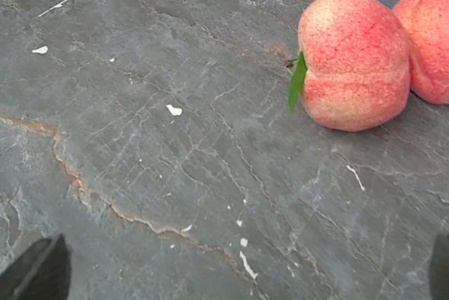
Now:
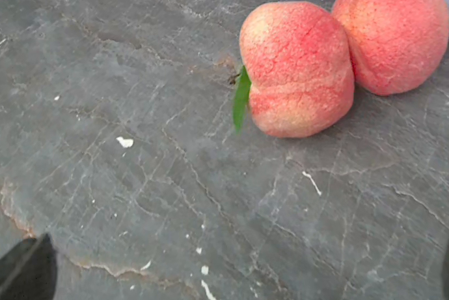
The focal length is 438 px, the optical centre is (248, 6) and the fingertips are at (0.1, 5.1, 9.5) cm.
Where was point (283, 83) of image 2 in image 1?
[342, 72]
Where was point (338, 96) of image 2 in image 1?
[394, 94]
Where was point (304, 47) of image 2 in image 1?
[367, 40]
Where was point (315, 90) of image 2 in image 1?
[372, 84]
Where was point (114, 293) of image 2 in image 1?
[154, 248]
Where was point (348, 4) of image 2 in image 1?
[410, 8]
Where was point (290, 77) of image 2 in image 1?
[350, 67]
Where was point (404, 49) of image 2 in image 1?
out of view
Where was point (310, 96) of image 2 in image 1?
[366, 89]
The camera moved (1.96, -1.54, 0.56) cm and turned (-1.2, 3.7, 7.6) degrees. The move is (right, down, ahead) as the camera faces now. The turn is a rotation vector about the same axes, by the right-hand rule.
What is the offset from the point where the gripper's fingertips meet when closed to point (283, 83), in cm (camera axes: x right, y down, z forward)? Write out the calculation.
Same point in image 1: (342, 72)
Lens distortion: small
Without the rotation = (342, 72) rotated by (1.2, -3.7, -7.6) degrees = (320, 51)
Shift in x = 320 − 283 = 37 px
Pixels from centre = 320 − 248 = 72 px
Depth = (focal length × move right − pixels from centre × move ahead) / shift = (438 × 1.96 − 72 × 0.56) / 37 = (858.48 − 40.32) / 37 = 818.16 / 37 = 22.1 cm
Right of the camera ≈ 1.8 cm
Down from the camera ≈ 3.6 cm
From the fingertips = (right, down, depth) − fingertips = (1.8, 3.6, 22.1) − (0.1, 5.1, 9.5) = (1.7, -1.5, 12.6) cm
Between the fingers? no
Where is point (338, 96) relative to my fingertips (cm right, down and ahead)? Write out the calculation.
Same point in image 1: (394, 94)
Lens distortion: small
Without the rotation = (394, 94) rotated by (1.2, -3.7, -7.6) degrees = (372, 65)
Shift in x = 372 − 338 = 34 px
Pixels from centre = 372 − 248 = 124 px
Depth = (focal length × move right − pixels from centre × move ahead) / shift = (438 × 1.96 − 124 × 0.56) / 34 = (858.48 − 69.44) / 34 = 789.04 / 34 = 23.2 cm
Right of the camera ≈ 4.7 cm
Down from the camera ≈ 4.4 cm
From the fingertips = (right, down, depth) − fingertips = (4.7, 4.4, 23.2) − (0.1, 5.1, 9.5) = (4.6, -0.7, 13.7) cm
Between the fingers? no
